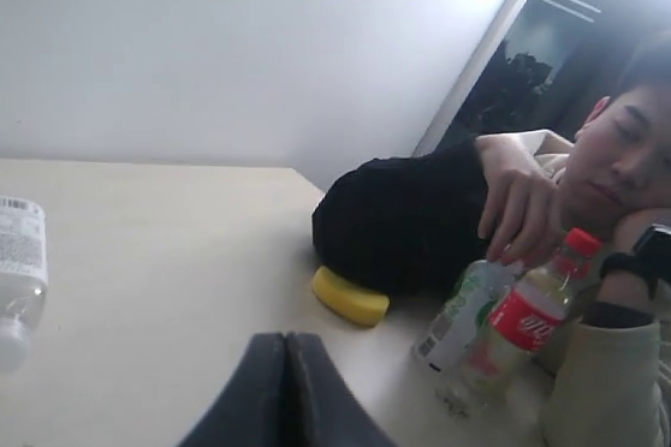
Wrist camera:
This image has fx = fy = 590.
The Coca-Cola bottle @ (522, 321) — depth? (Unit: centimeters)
Approximately 62.6 cm.
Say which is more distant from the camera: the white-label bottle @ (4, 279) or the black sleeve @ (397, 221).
The black sleeve.
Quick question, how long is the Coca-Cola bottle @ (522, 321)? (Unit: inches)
Approximately 9.8 in.
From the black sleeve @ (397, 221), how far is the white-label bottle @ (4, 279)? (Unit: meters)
Approximately 0.457 m.
